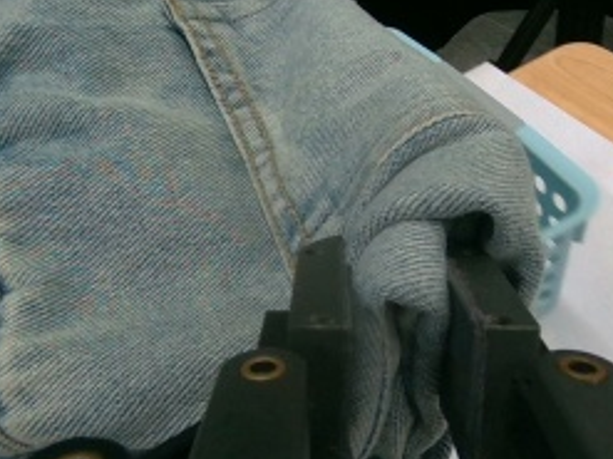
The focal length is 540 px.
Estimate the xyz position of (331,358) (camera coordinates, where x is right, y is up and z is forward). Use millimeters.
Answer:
(3, -17, 72)

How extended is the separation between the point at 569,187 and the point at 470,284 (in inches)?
7.21

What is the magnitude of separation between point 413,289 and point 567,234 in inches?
6.60

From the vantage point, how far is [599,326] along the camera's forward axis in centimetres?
27.3

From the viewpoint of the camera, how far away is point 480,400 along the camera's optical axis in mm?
72

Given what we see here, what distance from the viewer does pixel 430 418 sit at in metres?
0.088

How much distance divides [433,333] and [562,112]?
35.9 cm

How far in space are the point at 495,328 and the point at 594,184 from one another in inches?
7.67

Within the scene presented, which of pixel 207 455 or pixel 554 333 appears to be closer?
pixel 207 455

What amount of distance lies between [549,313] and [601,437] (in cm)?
25.0

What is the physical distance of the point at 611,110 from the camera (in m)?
0.391

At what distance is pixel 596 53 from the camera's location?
1.422 ft

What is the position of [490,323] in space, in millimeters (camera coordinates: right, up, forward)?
(25, -13, 70)

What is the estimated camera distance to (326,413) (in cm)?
7.2

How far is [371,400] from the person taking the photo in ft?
0.275

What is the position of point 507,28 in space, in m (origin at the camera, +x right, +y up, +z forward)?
(0.459, 0.457, 1.216)

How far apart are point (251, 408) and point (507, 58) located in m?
1.176

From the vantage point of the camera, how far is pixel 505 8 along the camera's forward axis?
1112 mm

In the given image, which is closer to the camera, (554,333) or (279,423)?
(279,423)

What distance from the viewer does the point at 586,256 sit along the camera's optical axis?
0.989 feet
